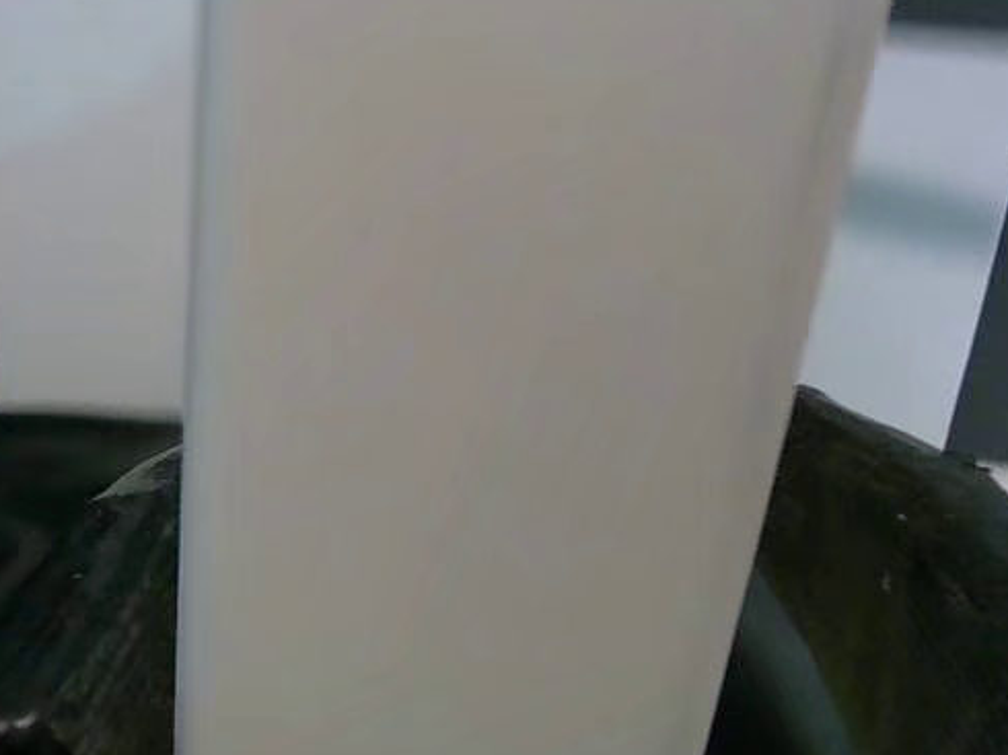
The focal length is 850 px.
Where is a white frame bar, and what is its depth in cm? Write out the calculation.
Position in the image: (496, 389)
Edges: (189, 353), (796, 374)
Size in the image = √((796 - 189)² + (374 - 353)²) = 607 px
Physical size ≈ 4.5 cm
Distance from the camera = focal length × physical size / size in the image = 850 × 4.5 / 607 = 6.3 cm
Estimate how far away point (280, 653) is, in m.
0.064
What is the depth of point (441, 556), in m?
0.062
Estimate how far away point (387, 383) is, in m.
0.060
